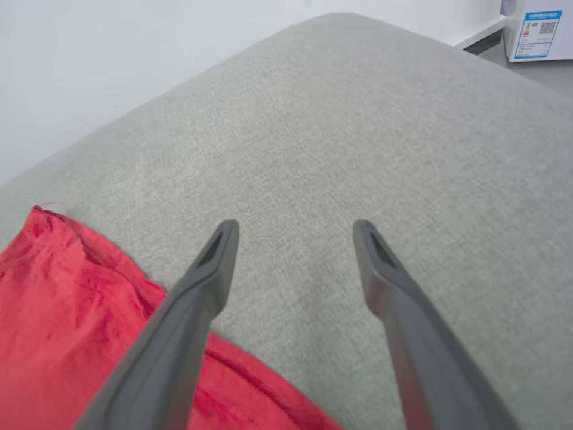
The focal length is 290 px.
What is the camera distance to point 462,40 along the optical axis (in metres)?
0.66

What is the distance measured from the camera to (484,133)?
0.641 ft

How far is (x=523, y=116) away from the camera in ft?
0.64

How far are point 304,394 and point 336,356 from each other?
0.075ft

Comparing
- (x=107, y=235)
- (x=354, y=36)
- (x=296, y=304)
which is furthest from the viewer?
(x=354, y=36)

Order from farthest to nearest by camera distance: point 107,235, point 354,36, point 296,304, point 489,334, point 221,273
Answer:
point 354,36, point 107,235, point 296,304, point 489,334, point 221,273

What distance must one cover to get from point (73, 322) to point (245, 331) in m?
0.13

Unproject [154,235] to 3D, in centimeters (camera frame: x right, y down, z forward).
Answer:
(-10.2, 1.5, 22.6)

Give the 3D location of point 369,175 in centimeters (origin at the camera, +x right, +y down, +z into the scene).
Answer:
(5.8, -2.8, 20.2)

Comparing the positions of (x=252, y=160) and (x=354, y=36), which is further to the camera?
(x=354, y=36)

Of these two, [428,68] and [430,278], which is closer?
[430,278]

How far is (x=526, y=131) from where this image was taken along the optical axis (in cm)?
18.8

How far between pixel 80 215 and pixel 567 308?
0.36 metres

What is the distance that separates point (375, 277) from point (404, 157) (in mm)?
145

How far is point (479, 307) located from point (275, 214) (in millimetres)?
130

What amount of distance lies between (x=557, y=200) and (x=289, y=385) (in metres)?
0.18

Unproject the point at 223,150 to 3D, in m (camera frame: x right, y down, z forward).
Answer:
(-0.058, -0.061, 0.271)

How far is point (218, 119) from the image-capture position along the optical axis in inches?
12.26

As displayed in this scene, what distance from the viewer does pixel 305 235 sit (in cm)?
18.7

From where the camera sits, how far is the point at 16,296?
23.5cm

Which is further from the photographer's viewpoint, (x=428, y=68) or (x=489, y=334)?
(x=428, y=68)

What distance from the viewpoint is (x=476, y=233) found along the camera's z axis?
15.8cm

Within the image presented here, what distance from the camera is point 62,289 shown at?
0.22 m
